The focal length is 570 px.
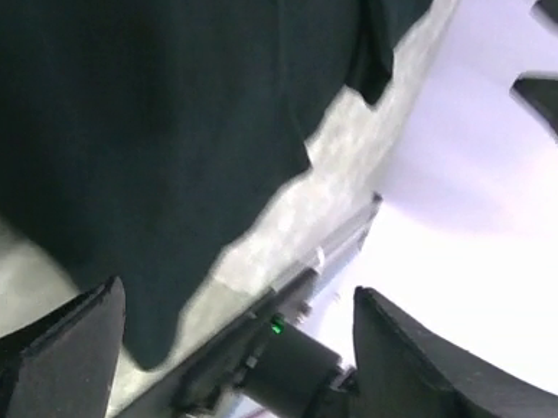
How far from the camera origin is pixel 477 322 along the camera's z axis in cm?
64.2

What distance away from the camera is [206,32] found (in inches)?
7.31

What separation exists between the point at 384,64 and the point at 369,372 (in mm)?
237

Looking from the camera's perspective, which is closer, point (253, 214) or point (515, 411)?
point (515, 411)

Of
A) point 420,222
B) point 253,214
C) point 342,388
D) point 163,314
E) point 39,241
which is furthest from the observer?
point 420,222

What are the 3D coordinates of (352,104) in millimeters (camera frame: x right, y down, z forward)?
(48, -69, 379)

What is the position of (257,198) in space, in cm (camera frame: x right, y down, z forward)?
(-1.1, -0.5, 28.0)

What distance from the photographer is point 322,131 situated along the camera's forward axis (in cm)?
35.1

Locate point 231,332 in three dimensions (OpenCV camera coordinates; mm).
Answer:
(-32, 83, 375)

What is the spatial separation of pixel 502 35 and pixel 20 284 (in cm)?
51.0

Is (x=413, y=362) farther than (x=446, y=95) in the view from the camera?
No

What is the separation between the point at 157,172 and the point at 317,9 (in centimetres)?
11.3

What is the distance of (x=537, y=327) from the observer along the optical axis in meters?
0.610

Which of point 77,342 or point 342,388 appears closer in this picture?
point 77,342

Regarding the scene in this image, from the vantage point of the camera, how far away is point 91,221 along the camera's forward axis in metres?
0.175

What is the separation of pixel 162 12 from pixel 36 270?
8.5cm

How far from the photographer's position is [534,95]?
0.315m

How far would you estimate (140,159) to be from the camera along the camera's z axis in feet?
0.606

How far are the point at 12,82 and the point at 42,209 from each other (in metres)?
0.040

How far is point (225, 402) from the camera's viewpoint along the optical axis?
414 mm

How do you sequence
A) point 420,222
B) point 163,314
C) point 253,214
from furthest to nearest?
point 420,222, point 253,214, point 163,314

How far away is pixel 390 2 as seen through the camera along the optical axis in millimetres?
309

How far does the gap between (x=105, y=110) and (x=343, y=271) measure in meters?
0.534
